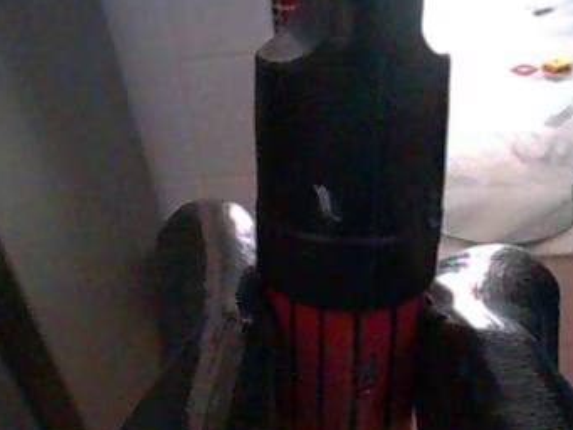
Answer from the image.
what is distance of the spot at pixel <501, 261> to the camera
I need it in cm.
9.7 cm.
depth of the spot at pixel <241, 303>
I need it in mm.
80 mm.
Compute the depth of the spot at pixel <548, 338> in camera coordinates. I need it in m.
0.090 m.
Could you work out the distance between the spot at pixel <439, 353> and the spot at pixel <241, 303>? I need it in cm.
2.5 cm.
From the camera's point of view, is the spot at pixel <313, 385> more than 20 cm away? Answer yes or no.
No.
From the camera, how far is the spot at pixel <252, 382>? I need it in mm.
70 mm.
